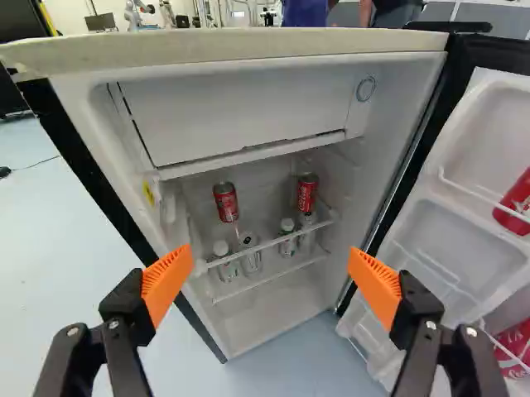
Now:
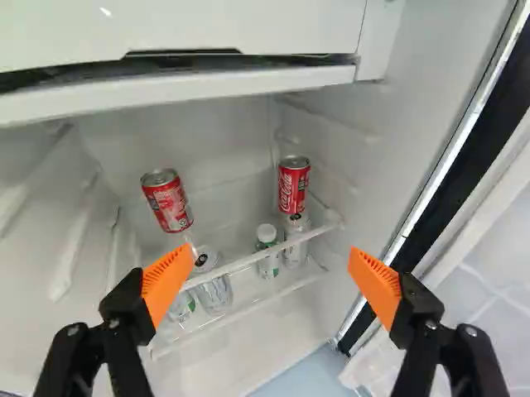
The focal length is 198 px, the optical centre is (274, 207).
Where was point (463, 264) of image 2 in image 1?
[393, 240]
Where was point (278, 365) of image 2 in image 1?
[292, 321]
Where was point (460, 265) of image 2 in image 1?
[391, 241]
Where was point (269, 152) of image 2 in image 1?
[289, 165]
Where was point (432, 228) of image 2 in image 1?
[390, 223]
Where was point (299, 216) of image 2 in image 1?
[310, 213]
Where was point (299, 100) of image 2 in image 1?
hidden
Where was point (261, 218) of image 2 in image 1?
[282, 213]
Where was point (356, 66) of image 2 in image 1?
[345, 132]
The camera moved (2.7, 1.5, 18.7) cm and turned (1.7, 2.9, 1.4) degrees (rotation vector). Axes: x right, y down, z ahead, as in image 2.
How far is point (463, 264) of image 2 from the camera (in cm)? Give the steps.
Same point in image 1: (393, 240)
Lens distortion: small
Corrected for the turn = (393, 240) rotated by (-1.7, -2.9, -1.4) degrees = (381, 242)
Parallax in x = 381 - 463 = -82 px
Pixels from centre = 381 - 274 = 107 px
Depth = (focal length × move right - pixels from centre × move ahead) / parallax = (198 × 2.7 - 107 × 18.7) / (-82) = (534.6 - 2000.9) / (-82) = -1466.3 / (-82) = 17.9 cm
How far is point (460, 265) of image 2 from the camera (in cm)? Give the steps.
Same point in image 1: (391, 241)
Lens distortion: small
Corrected for the turn = (391, 241) rotated by (-1.7, -2.9, -1.4) degrees = (379, 243)
Parallax in x = 379 - 460 = -81 px
Pixels from centre = 379 - 274 = 105 px
Depth = (focal length × move right - pixels from centre × move ahead) / parallax = (198 × 2.7 - 105 × 18.7) / (-81) = (534.6 - 1963.5) / (-81) = -1428.9 / (-81) = 17.6 cm
